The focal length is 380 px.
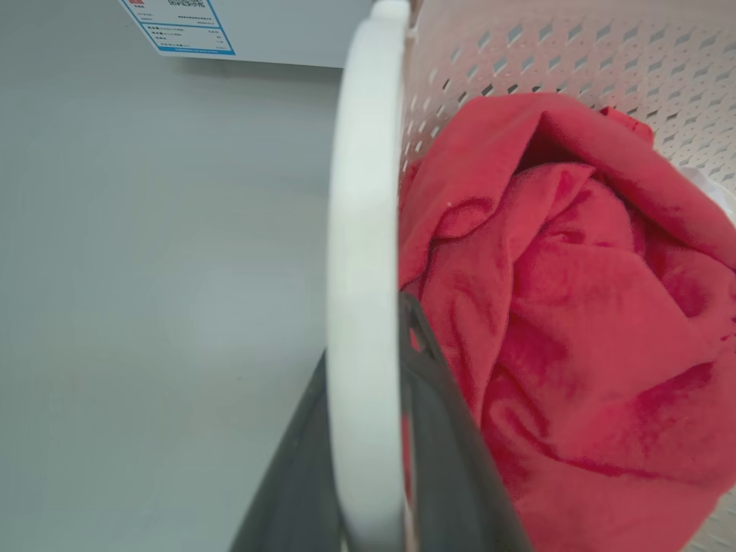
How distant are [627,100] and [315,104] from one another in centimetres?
17.6

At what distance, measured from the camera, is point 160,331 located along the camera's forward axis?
221 mm

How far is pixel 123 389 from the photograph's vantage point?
8.47 inches

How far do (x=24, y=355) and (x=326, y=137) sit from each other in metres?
0.219

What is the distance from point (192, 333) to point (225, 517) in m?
0.110

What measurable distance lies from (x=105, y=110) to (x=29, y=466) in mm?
213

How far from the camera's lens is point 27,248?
217 millimetres

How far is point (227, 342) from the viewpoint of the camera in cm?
22.4

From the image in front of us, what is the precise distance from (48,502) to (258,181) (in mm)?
221

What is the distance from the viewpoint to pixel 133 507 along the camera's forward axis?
208mm

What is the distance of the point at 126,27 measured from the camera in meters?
0.236

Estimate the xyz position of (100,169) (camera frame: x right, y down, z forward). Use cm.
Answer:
(-16.0, -6.4, 22.6)

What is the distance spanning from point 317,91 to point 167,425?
223 mm

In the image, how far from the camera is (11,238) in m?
0.216

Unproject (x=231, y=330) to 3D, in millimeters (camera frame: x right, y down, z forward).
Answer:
(-81, 33, 225)

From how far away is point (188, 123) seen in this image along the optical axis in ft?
0.769

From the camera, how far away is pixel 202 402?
0.219m

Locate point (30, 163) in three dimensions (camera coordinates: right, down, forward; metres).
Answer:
(-0.200, -0.067, 0.222)
